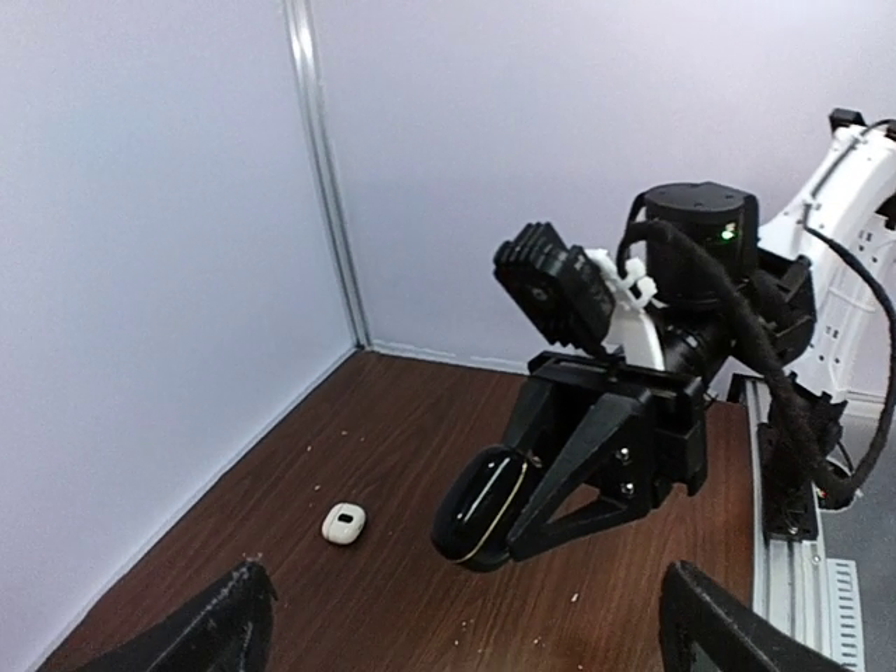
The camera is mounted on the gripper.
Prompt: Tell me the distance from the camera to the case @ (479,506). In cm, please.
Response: Somewhere near 18.0 cm.

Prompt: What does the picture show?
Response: A black robot gripper holds a shiny black rounded object above a brown wood-look surface, with a small white object lying nearby and pale panels behind.

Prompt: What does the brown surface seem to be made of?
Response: Wood or wood-look laminate

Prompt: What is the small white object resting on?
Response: The brown tabletop

